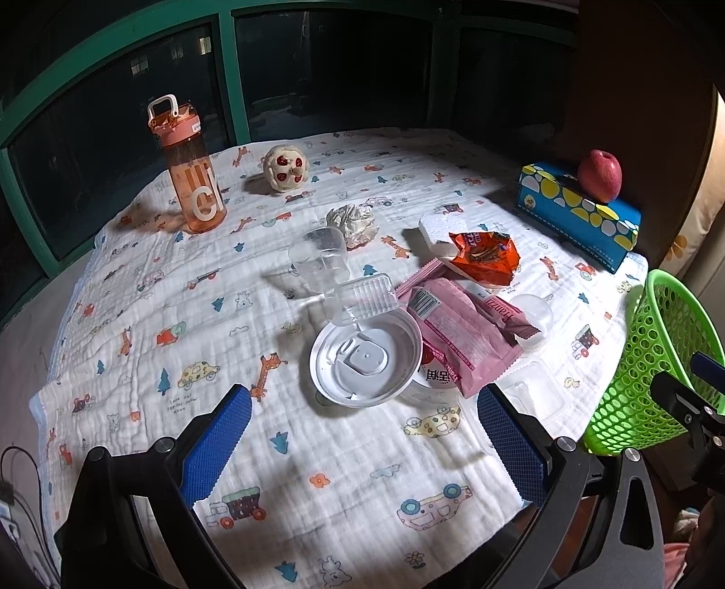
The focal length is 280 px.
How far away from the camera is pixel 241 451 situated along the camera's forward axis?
0.191 metres

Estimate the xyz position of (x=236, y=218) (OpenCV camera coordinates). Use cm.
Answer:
(-20.9, -15.0, 41.6)

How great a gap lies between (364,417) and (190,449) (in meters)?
0.163

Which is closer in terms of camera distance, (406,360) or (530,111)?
(406,360)

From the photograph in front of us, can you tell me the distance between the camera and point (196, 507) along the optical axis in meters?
0.153

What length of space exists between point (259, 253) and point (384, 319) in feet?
0.657

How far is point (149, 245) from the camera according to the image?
15.09 inches

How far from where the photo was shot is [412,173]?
0.509 meters

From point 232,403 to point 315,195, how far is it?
0.425 meters

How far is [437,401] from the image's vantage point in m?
0.218

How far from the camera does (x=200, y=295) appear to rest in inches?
11.95

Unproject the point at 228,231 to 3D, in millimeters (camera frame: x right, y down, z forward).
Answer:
(-211, -121, 393)

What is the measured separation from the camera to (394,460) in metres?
0.188

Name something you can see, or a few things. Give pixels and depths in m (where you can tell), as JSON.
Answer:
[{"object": "round cream plush toy", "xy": [284, 169], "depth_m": 0.419}, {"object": "printed white muslin tablecloth", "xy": [150, 317], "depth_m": 0.281}, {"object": "ribbed clear clamshell", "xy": [363, 297]}, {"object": "round white plastic lid", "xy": [365, 360], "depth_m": 0.230}, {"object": "translucent orange water bottle", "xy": [190, 172]}, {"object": "glossy orange snack packet", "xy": [487, 258], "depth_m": 0.245}]

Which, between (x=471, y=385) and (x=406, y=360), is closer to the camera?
(x=471, y=385)

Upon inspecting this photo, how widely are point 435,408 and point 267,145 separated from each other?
62.9cm

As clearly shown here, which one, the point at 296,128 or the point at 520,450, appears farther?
the point at 296,128

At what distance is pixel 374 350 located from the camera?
232mm
